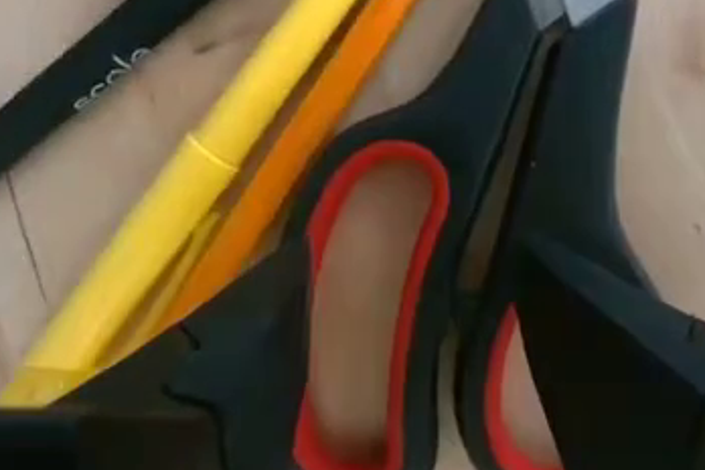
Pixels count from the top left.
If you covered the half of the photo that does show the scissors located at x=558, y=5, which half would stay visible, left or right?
left
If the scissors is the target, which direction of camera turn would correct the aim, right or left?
right
